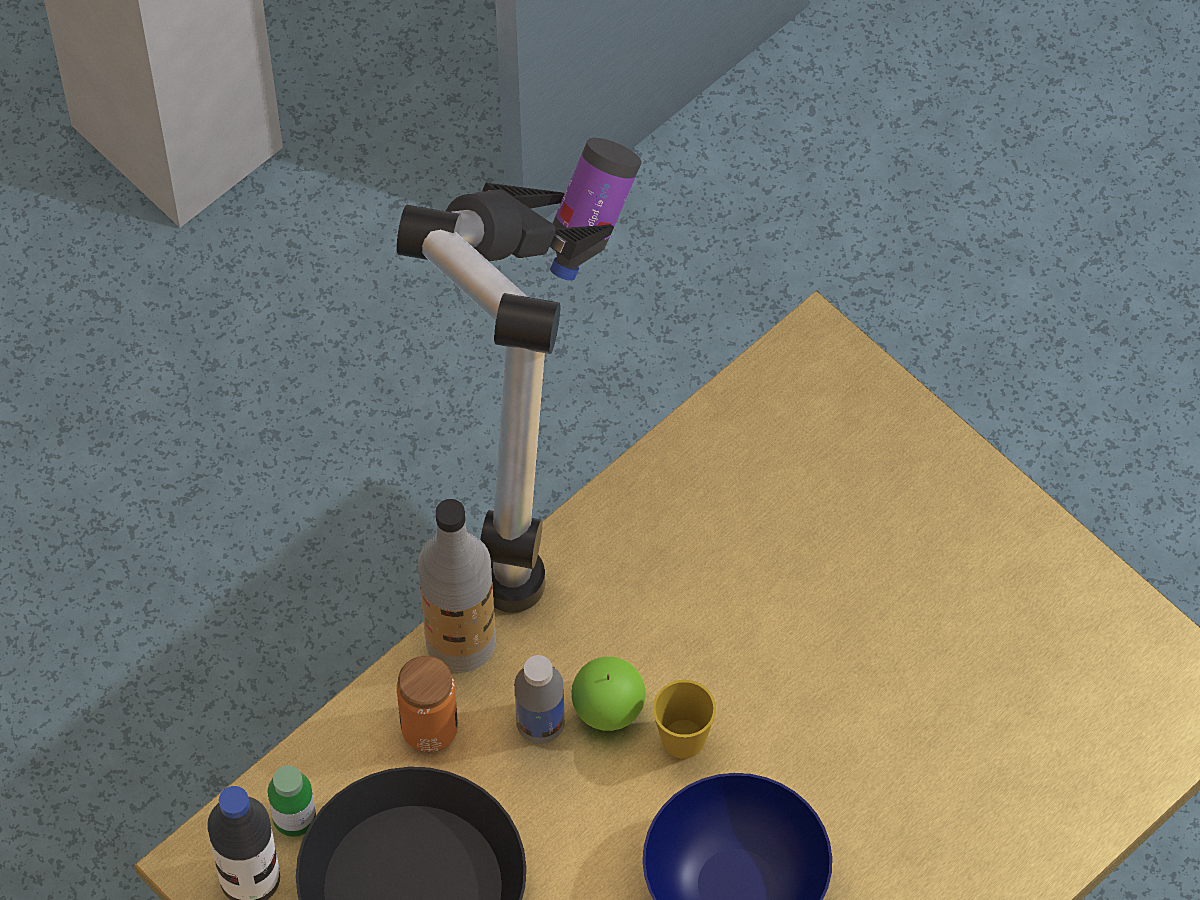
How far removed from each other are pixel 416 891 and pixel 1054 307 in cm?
144.9

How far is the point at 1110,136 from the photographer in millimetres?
5473

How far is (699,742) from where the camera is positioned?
4350 millimetres

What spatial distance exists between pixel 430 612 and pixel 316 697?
2.574ft

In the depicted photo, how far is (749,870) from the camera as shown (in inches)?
170.18

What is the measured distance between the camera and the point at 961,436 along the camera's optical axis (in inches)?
180.03

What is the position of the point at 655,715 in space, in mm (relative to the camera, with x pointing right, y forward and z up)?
(58, 4329, -279)

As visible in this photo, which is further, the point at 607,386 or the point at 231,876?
the point at 607,386

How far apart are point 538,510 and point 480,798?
0.93 metres

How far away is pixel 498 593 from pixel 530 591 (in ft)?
0.11

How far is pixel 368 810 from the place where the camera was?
4350 mm

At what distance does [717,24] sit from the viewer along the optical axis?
539.6 cm

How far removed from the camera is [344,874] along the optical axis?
4.32 metres

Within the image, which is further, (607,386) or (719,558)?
(607,386)

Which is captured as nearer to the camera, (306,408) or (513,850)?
(513,850)

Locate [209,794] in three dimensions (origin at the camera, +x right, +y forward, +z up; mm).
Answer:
(-476, 5027, -420)

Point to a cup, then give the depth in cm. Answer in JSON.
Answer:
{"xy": [684, 717], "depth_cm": 440.2}

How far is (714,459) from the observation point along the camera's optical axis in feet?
14.96
